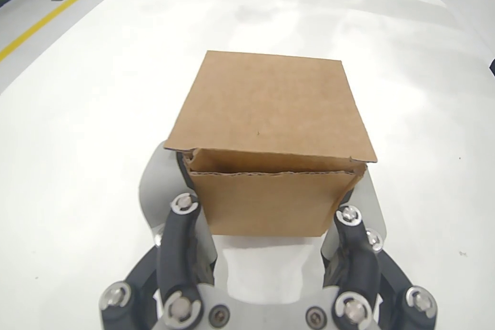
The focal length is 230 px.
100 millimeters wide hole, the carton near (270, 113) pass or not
yes
